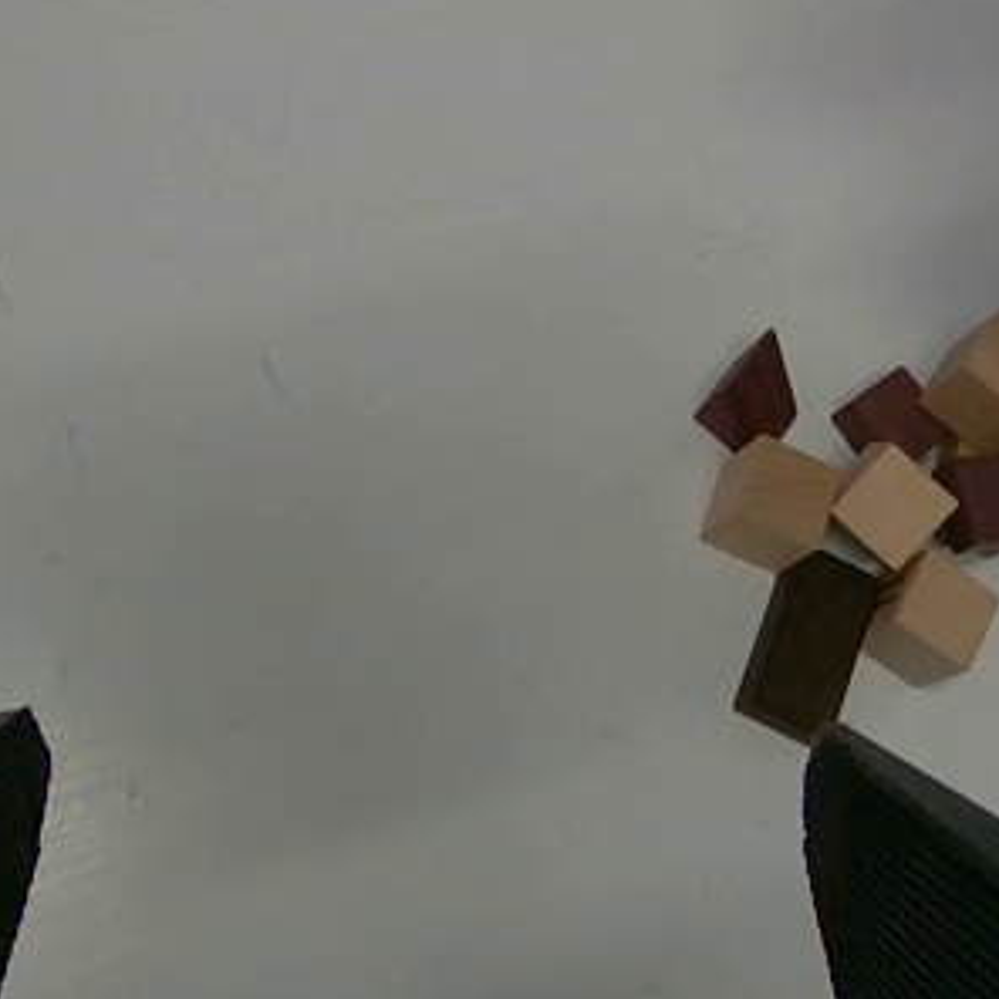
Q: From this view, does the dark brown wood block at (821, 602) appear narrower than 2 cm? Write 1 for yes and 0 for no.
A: 0
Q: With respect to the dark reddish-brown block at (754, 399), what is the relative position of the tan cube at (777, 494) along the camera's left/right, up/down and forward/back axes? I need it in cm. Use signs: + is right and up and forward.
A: [0.3, -3.3, -2.1]
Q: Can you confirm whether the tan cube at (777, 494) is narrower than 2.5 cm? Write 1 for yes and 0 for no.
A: 0
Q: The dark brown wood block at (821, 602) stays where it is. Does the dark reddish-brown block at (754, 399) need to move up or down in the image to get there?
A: down
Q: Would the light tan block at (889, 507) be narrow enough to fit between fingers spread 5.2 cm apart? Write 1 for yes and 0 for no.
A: 1
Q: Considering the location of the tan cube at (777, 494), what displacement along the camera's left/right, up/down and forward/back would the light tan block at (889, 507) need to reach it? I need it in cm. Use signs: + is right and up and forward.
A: [-3.7, 0.4, -0.6]
